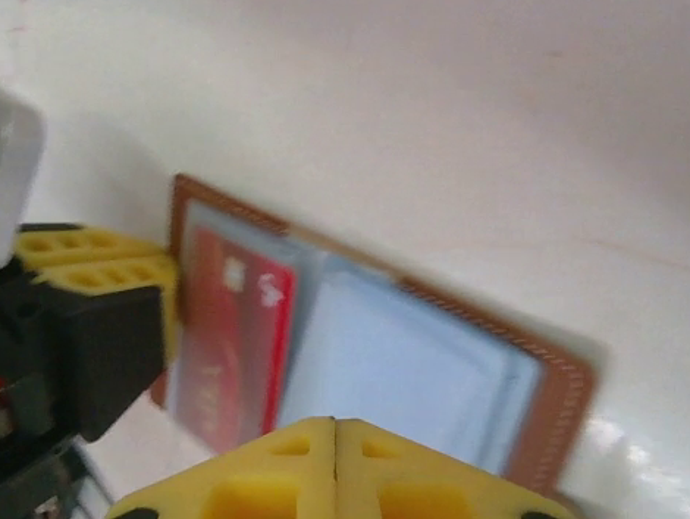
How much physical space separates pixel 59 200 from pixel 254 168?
130mm

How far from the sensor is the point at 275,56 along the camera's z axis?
0.591 ft

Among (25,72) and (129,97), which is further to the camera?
(25,72)

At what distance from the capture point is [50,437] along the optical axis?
16.6cm

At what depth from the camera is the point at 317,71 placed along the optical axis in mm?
172

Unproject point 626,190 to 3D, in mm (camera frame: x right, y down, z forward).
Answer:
(64, -16, 132)

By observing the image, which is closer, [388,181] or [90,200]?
[388,181]

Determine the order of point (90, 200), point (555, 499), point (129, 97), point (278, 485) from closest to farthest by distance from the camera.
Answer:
point (278, 485) → point (555, 499) → point (129, 97) → point (90, 200)

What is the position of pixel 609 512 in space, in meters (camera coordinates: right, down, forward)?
(0.068, 0.065, 0.152)

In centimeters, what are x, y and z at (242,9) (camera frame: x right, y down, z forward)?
(-3.3, -8.1, 18.3)

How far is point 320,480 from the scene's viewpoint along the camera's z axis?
71mm

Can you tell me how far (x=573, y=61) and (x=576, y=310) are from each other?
0.197 ft

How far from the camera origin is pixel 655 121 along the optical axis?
0.126m

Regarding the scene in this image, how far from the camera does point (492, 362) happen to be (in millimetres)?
159

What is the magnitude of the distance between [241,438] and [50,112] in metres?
0.172

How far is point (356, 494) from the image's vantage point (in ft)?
0.224

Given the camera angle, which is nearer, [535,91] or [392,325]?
[535,91]

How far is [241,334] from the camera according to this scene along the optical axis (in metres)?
0.205

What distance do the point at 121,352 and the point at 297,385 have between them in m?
0.061

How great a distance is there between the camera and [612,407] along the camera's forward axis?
0.145 meters

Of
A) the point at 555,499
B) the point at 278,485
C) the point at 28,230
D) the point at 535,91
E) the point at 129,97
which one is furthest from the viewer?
the point at 129,97

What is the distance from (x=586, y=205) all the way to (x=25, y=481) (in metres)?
0.161

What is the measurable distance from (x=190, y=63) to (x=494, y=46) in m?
0.112
